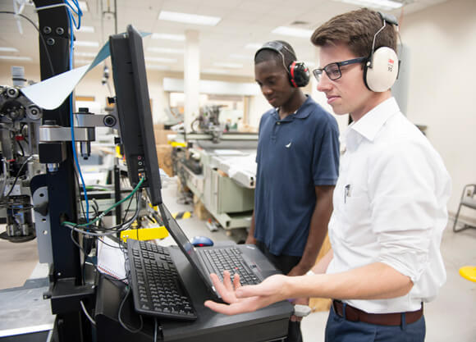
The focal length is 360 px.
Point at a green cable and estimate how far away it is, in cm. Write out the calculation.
Location: (107, 210)
Edge pixels: (63, 225), (144, 180)
Apparent size = sqrt((144 - 63)**2 + (225 - 180)**2) = 93 px
Actual size ~ 20.2 cm
Depth = focal length * actual size / apparent size = 360 * 20.2 / 93 = 78.2 cm
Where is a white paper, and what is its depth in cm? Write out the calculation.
Location: (62, 83)
Edge pixels: (31, 101), (149, 34)
Apparent size = sqrt((149 - 31)**2 + (101 - 34)**2) = 136 px
Actual size ~ 23.9 cm
Depth = focal length * actual size / apparent size = 360 * 23.9 / 136 = 63.3 cm
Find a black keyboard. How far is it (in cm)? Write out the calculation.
Location: (157, 283)
Edge pixels: (130, 239), (179, 319)
Apparent size = sqrt((179 - 130)**2 + (319 - 239)**2) = 94 px
Actual size ~ 19.7 cm
Depth = focal length * actual size / apparent size = 360 * 19.7 / 94 = 75.4 cm
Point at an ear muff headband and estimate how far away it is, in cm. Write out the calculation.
Location: (382, 62)
Edge pixels: (377, 92), (387, 15)
Apparent size = sqrt((387 - 377)**2 + (92 - 15)**2) = 78 px
Actual size ~ 17.5 cm
Depth = focal length * actual size / apparent size = 360 * 17.5 / 78 = 80.8 cm
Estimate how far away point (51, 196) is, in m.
0.772
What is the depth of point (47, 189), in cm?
78.1
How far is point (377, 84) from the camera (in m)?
0.813
